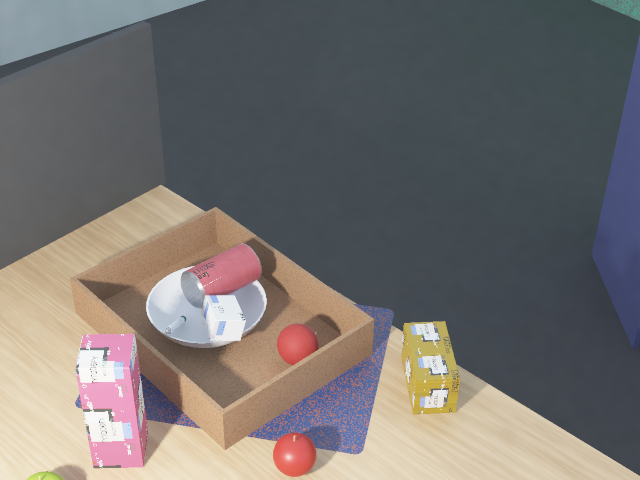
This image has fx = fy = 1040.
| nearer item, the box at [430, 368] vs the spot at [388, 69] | box at [430, 368] |
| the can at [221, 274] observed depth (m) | 1.65 |
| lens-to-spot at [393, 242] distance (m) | 3.06 |
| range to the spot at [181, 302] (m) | 1.74 |
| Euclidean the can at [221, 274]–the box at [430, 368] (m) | 0.37 |
